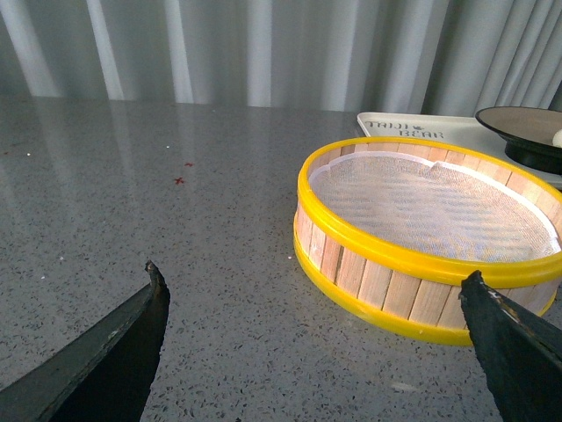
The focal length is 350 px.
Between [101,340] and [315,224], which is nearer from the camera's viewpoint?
[101,340]

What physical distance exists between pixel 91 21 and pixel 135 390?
73.2 centimetres

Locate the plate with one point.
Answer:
[519,132]

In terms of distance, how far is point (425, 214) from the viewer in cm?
32.1

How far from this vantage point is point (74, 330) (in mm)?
228

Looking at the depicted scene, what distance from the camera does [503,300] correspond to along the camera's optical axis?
87 millimetres

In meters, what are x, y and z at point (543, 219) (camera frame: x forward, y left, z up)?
(0.297, -0.225, -0.003)

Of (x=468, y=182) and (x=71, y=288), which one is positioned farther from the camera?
(x=468, y=182)

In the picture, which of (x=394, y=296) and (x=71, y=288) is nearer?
(x=394, y=296)

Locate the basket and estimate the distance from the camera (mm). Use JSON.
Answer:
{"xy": [422, 298], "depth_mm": 217}

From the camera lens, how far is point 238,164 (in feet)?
1.526

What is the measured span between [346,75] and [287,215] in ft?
1.366

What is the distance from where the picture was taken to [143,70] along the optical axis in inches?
26.95

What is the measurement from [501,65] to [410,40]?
177 mm

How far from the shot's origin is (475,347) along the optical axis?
0.093m

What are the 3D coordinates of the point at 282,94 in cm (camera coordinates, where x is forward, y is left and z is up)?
(69.6, -0.3, 24.2)

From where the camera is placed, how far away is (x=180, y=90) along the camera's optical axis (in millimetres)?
687

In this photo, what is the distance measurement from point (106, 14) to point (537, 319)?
74.3 centimetres

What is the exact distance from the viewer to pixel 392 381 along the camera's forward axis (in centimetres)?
20.6
